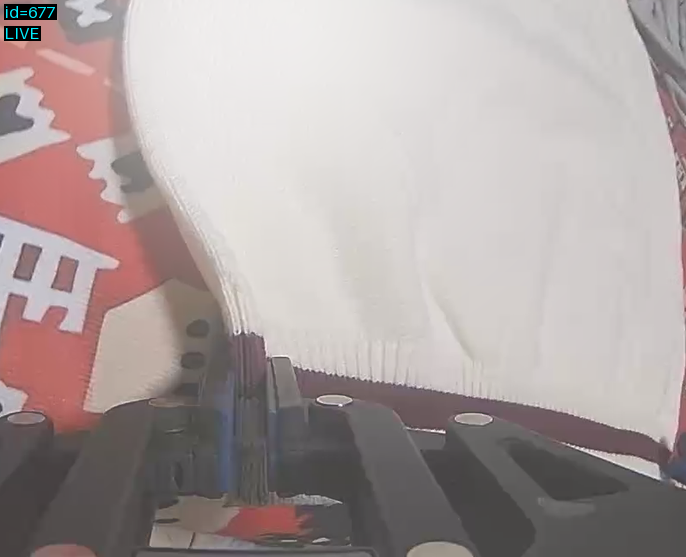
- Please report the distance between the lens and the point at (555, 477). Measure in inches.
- about 3.4 in
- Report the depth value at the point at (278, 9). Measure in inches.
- about 8.8 in
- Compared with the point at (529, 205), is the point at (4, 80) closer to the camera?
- yes
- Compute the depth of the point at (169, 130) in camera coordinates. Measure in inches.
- about 7.2 in
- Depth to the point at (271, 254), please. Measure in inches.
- about 7.6 in
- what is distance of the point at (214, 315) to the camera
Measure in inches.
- about 7.5 in
